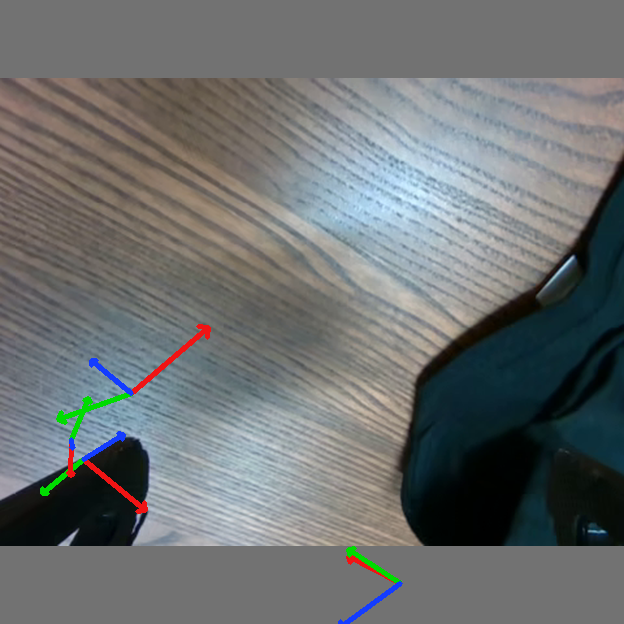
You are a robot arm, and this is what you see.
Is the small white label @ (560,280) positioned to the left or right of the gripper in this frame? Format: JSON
{"answer": "right"}
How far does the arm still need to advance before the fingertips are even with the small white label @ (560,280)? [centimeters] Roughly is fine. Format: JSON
{"answer_cm": 12}
